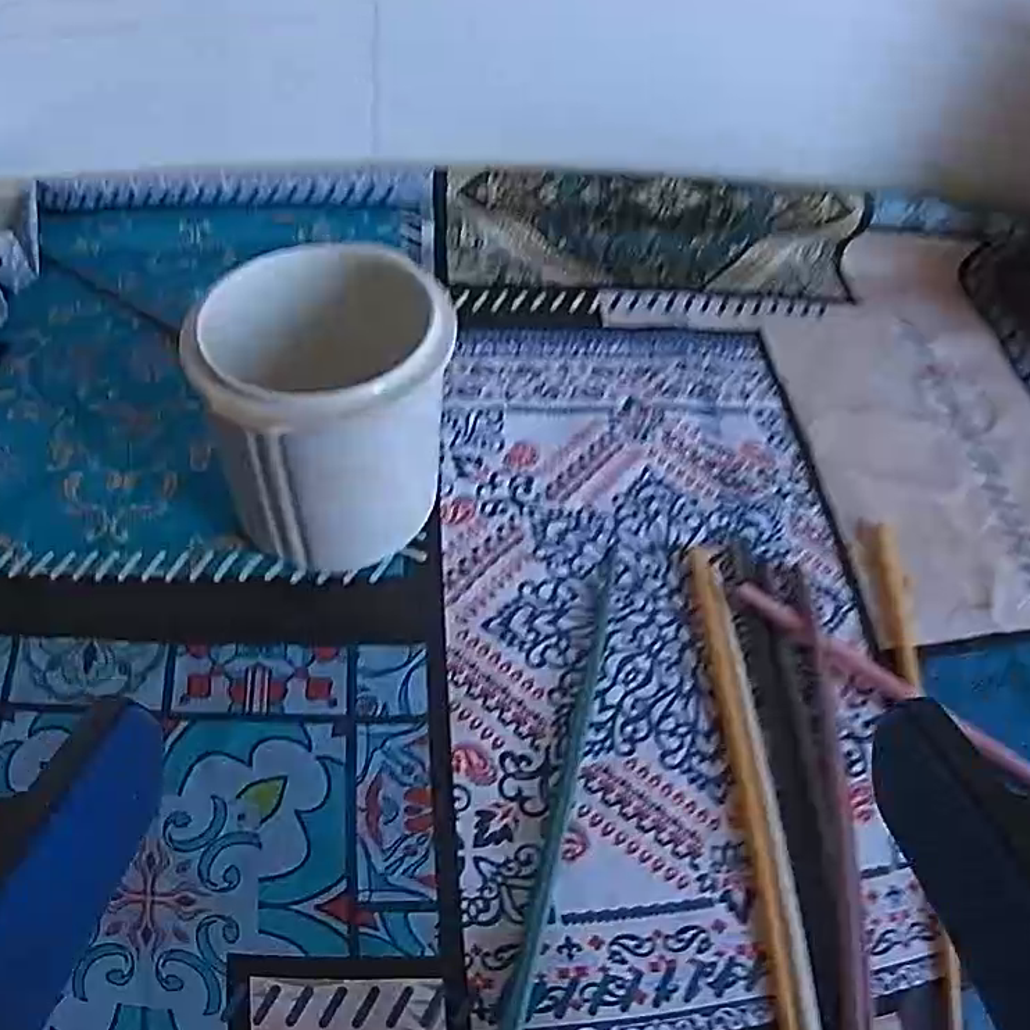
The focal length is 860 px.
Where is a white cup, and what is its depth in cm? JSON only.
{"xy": [331, 404], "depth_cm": 25.4}
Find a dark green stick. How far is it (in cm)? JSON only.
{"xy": [553, 836], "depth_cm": 25.9}
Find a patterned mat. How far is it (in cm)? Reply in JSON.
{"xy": [185, 890], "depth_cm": 23.6}
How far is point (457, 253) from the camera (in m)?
0.467
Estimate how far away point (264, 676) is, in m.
0.291
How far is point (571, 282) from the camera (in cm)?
45.9
